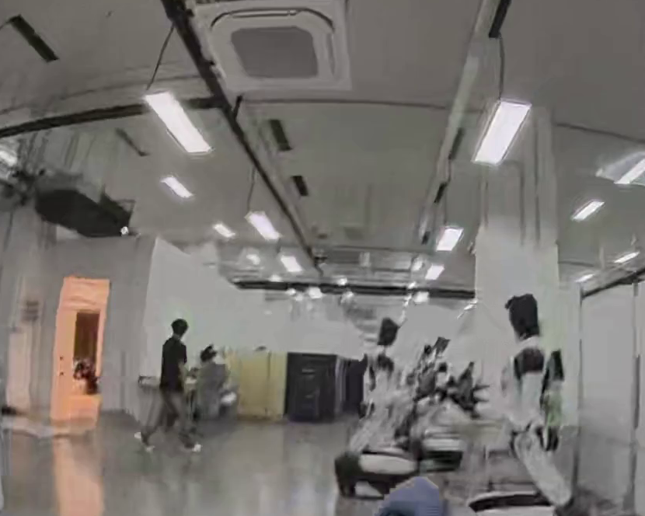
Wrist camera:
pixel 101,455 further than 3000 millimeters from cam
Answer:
yep
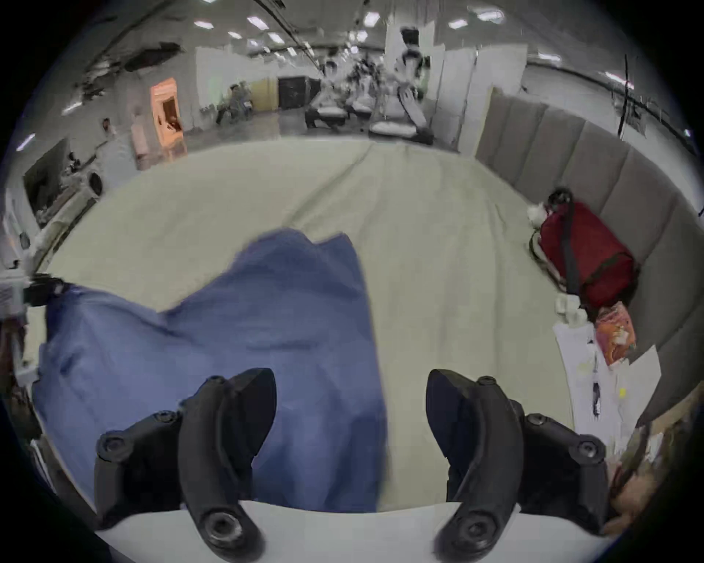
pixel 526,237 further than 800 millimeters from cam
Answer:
nope
